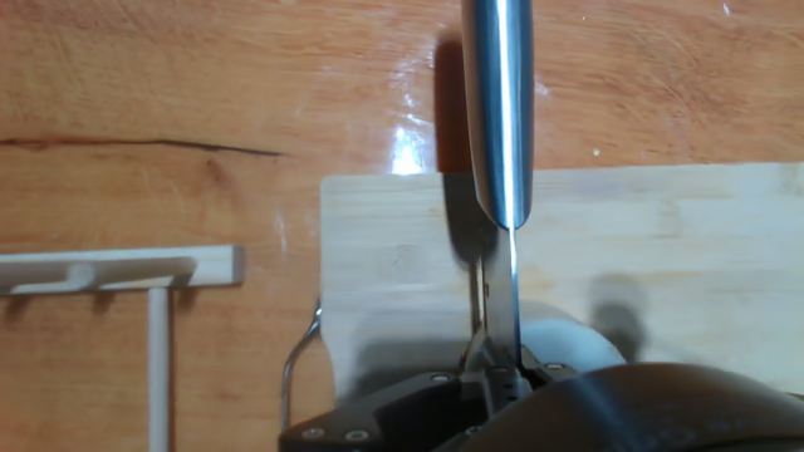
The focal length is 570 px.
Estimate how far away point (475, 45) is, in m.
0.178
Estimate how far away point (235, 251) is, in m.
0.285
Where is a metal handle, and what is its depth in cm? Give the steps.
Position in the image: (498, 19)
Edges: (468, 114), (531, 113)
Size in the image = √((531 - 468)² + (114 - 113)²) = 63 px
True size ≈ 2.0 cm
Depth = focal length · true size / size in the image = 570 · 2.0 / 63 = 18.1 cm
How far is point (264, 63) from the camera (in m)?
0.307
